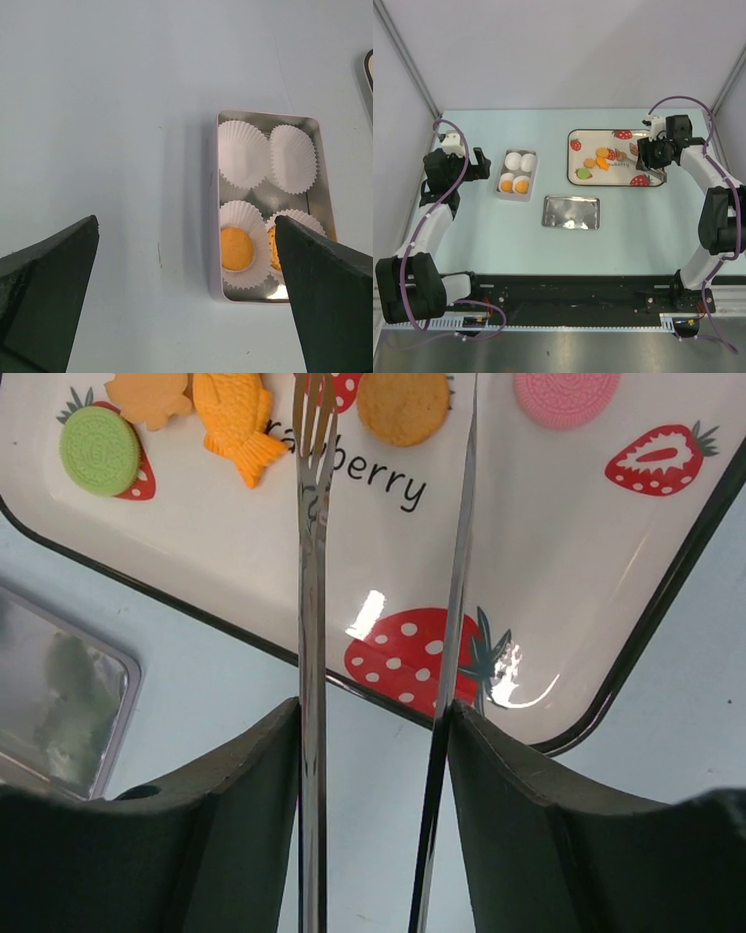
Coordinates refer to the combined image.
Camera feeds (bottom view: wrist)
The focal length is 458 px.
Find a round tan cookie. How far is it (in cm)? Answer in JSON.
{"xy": [403, 406], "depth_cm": 21.4}
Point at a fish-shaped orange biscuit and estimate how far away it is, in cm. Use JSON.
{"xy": [235, 420], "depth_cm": 21.8}
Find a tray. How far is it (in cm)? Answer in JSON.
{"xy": [560, 583], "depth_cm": 22.1}
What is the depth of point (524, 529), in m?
0.220
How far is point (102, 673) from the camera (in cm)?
27.8
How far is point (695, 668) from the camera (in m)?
0.222
